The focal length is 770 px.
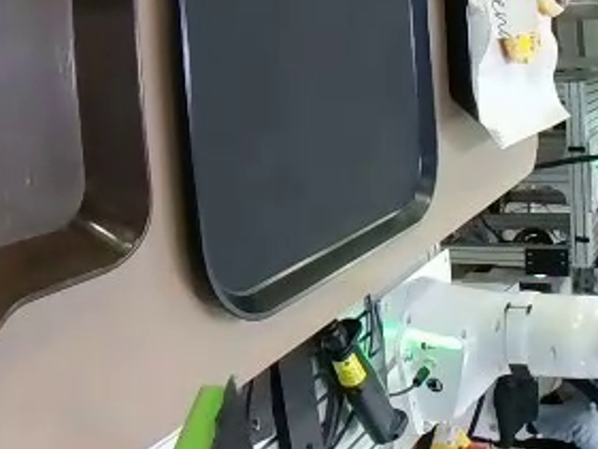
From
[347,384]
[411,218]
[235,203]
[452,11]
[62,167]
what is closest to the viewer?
[62,167]

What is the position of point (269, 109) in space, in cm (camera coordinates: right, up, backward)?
(-2.0, 7.1, -48.2)

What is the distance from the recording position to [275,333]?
0.498 m

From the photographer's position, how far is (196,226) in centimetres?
42.2

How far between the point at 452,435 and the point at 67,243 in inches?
34.59

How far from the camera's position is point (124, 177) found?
353 mm

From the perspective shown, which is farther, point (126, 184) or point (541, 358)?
point (541, 358)

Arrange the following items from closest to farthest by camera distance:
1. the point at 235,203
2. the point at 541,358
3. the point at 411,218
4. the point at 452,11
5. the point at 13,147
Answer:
the point at 13,147, the point at 235,203, the point at 411,218, the point at 452,11, the point at 541,358

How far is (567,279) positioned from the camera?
268.6cm

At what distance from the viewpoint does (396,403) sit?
990 millimetres

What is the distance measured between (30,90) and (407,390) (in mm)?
755

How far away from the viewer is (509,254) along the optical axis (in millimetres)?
2678

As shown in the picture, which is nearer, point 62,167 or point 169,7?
point 62,167

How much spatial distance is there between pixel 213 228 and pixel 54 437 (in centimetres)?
15.3

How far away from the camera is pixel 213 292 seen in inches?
17.31

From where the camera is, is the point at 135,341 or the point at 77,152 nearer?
the point at 77,152

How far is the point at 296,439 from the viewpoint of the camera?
2.562 ft

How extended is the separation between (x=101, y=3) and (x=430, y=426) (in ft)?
2.865

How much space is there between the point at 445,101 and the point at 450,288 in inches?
15.41

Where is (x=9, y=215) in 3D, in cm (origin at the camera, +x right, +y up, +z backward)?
(-12.6, 0.1, -32.1)

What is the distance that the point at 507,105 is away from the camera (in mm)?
786

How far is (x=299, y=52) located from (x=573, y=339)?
61.9cm

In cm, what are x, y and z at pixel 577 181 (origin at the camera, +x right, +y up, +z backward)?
(95.8, 13.9, -254.2)
